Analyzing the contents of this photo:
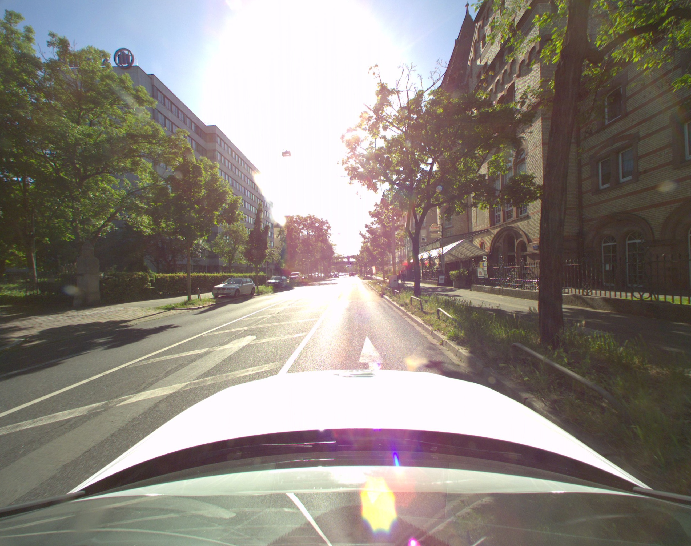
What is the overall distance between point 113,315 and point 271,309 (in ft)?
20.3

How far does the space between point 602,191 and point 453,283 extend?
9.85m

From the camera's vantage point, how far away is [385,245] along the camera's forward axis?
912 inches

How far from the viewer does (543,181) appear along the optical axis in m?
3.93

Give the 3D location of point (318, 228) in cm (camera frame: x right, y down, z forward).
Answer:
(-648, -866, 5249)

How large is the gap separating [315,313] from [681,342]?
8988 millimetres

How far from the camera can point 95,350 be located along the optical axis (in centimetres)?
573

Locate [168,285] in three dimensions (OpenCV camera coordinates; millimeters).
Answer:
(-12974, 954, 18451)

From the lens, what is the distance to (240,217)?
16301mm

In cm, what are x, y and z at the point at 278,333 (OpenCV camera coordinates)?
(-183, 155, 658)

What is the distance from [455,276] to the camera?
17.5 m

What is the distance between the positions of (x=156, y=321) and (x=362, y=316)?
24.9 ft

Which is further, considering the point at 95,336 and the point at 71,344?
the point at 95,336

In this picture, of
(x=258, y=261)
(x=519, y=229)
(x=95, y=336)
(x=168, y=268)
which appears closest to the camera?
(x=95, y=336)

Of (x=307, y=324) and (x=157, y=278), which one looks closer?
(x=307, y=324)

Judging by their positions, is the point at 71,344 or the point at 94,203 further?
the point at 94,203

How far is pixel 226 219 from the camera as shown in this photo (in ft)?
50.2

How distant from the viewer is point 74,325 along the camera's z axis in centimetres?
870

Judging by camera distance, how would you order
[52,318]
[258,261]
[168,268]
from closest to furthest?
[52,318]
[258,261]
[168,268]

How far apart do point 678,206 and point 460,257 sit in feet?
51.9

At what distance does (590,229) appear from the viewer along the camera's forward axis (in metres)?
14.0

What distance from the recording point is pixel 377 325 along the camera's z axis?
25.0 feet

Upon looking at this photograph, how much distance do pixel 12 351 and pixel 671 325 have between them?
14532 mm
